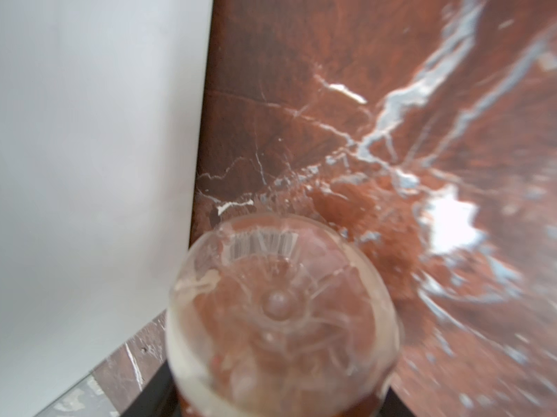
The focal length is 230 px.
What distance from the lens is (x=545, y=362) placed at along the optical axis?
7.6cm

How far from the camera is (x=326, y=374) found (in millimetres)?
62

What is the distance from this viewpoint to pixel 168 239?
0.127 m

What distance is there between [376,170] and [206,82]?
8.4 centimetres

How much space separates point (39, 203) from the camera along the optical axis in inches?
2.70

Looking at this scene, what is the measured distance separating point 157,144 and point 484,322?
13.4 cm

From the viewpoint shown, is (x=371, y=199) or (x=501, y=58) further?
(x=371, y=199)

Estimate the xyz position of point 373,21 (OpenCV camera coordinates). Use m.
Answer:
(0.028, -0.053, 0.072)

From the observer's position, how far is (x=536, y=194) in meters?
0.066

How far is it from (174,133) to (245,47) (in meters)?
0.045

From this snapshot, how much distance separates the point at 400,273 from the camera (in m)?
0.090

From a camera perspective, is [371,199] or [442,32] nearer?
[442,32]

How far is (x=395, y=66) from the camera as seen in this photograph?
72 mm

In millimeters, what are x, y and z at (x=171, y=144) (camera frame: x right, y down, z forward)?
(-48, -27, 102)

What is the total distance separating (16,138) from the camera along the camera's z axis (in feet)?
0.192

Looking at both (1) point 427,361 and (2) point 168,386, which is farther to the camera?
(1) point 427,361
